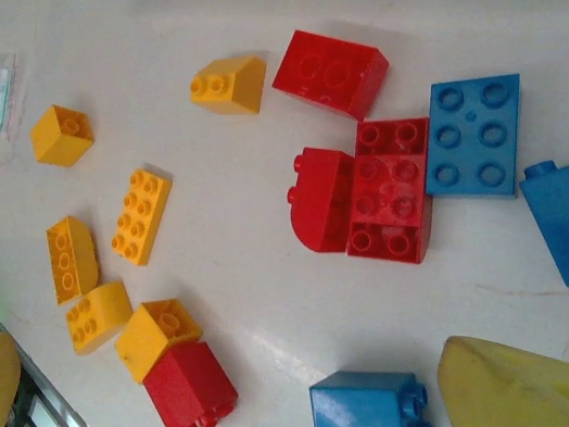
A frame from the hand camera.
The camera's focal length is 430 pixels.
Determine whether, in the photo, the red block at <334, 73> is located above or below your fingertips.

Above.

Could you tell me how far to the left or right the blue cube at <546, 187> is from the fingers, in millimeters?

Right: 109mm.

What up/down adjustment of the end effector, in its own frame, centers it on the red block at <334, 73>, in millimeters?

Up: 36mm.

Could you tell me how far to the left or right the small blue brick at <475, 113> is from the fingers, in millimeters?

Right: 99mm.

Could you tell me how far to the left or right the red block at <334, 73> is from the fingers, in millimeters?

Right: 52mm.

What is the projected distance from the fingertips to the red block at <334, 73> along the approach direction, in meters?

0.146m.

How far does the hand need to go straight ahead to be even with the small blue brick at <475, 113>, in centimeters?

10.1cm.

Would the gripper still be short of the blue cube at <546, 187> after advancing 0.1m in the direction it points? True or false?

False.

